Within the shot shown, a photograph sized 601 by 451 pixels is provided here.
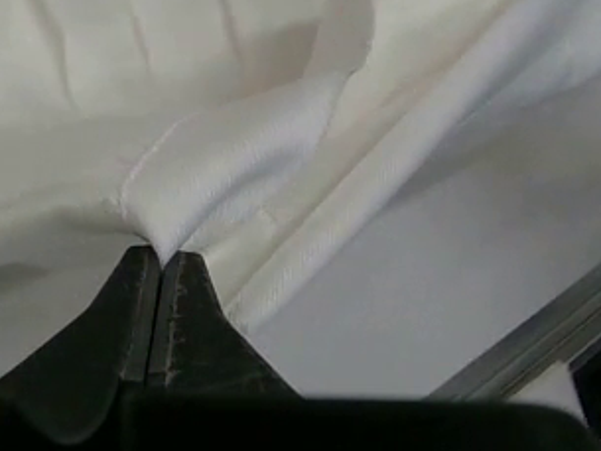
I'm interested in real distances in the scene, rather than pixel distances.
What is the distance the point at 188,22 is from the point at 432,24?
11.9cm

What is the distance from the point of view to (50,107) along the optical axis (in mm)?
329

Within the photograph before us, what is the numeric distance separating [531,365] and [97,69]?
34.2 cm

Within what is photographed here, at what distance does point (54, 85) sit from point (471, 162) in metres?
0.270

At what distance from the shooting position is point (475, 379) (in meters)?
0.498

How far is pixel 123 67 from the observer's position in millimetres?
346

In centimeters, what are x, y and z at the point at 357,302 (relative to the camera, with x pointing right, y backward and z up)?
(3.0, -44.2, -4.2)

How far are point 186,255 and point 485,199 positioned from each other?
0.387m

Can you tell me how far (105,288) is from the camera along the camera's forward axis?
11.8 cm

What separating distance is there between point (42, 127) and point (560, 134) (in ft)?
1.182

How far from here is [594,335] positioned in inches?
22.06

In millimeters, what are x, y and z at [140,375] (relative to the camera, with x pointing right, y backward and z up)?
(-18, -87, -17)

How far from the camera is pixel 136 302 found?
4.38 inches

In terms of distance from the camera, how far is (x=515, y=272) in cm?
51.8

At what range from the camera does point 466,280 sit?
0.492 meters

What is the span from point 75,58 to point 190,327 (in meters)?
0.265

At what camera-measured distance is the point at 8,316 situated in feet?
1.075

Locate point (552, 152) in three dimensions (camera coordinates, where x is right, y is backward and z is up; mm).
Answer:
(166, -539, 49)
